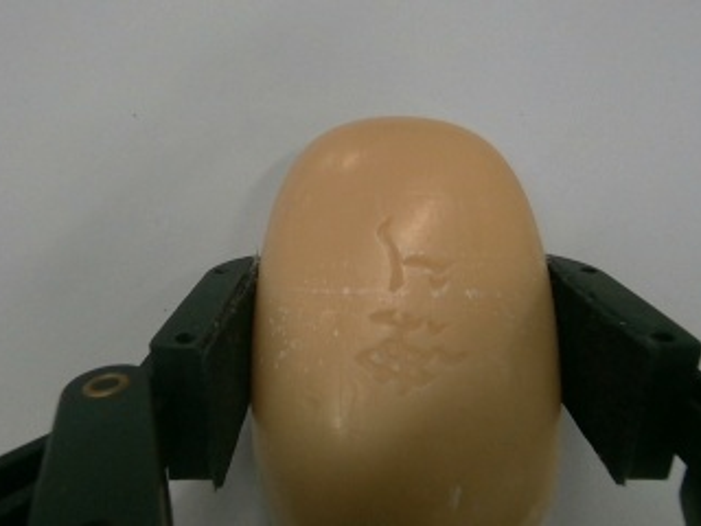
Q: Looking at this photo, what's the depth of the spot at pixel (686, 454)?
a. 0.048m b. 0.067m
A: b.
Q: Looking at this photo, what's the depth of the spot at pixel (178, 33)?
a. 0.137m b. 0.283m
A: a.
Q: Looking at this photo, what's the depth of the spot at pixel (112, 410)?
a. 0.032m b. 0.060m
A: b.
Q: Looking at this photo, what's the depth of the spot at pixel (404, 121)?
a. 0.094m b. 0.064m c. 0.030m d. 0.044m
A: a.
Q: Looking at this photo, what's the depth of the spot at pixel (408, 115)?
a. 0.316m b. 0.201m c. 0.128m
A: c.
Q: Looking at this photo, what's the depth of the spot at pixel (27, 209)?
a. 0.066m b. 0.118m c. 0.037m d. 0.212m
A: b.
